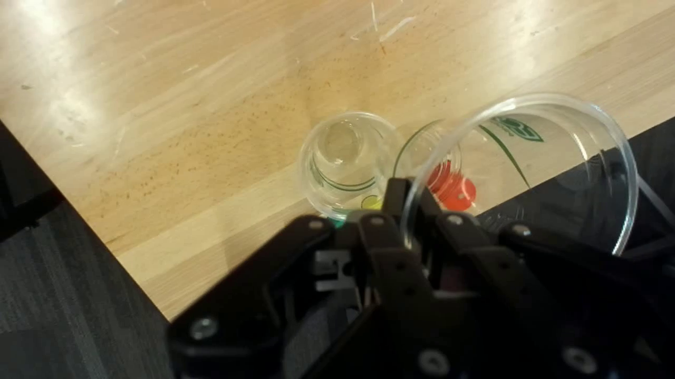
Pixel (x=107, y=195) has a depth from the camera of 42.3 cm.
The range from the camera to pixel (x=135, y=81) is 38.8 cm.
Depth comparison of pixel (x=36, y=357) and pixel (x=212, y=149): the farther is pixel (x=36, y=357).
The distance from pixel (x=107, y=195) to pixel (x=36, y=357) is 157.1 cm.
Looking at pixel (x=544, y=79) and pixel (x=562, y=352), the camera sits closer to pixel (x=562, y=352).
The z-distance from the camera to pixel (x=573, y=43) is 41.9 cm.
